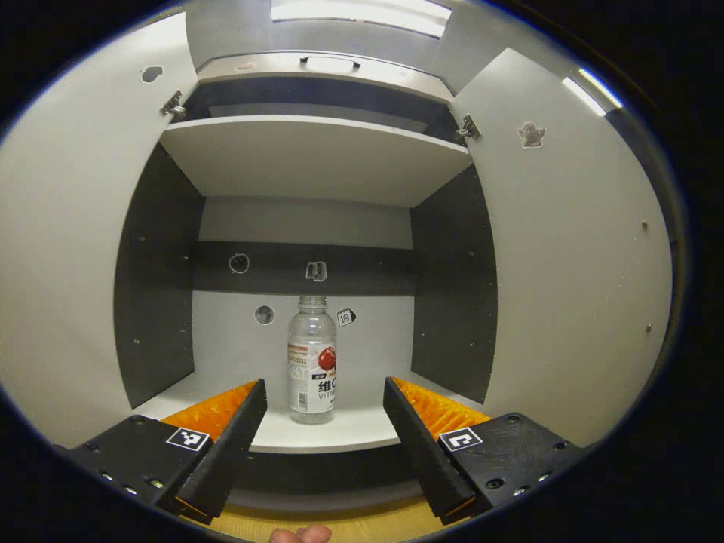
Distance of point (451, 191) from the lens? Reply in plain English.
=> Roughly 15.7in from the viewpoint.
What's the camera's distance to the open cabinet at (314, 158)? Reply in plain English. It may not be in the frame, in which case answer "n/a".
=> 13.2in.
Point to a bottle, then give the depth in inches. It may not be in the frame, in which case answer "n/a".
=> (312, 361), 9.9in
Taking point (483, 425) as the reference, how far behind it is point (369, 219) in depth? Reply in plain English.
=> Roughly 17.8in.
